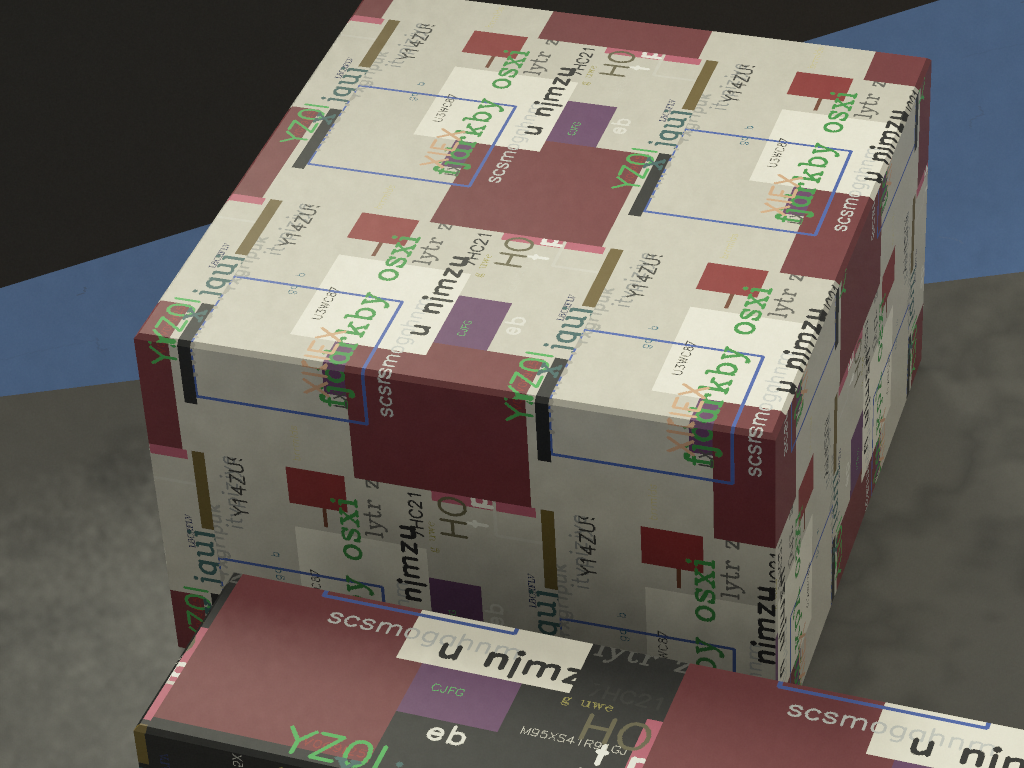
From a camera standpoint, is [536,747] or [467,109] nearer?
[536,747]

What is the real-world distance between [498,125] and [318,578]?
0.09 metres

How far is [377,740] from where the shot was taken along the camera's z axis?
0.51 meters

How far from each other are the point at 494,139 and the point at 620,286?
51 mm

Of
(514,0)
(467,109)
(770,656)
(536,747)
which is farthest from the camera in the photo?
(514,0)

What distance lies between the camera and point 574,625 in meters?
0.56

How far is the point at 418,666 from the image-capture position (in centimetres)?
52.0

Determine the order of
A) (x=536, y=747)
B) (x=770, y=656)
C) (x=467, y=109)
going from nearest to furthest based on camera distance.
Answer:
(x=536, y=747)
(x=770, y=656)
(x=467, y=109)

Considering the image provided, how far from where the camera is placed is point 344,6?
90.3 cm

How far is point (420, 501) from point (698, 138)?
0.09m

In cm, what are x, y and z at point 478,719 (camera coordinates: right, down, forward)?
(-0.5, 5.2, 51.0)

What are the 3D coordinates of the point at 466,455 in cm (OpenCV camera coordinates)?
(-0.7, 1.2, 54.3)

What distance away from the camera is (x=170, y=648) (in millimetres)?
593

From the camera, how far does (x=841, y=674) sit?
580 mm

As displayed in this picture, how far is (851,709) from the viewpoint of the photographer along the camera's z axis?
50.8 cm

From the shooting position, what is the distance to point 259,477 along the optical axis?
0.56 meters

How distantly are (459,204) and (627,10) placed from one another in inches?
14.99

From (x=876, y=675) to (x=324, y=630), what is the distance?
10.7 centimetres

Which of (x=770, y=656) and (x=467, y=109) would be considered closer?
(x=770, y=656)

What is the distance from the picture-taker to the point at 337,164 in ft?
1.93

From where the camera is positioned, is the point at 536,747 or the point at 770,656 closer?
the point at 536,747

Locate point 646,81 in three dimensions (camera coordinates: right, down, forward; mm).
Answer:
(25, -55, 605)

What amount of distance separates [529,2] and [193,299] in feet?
1.27
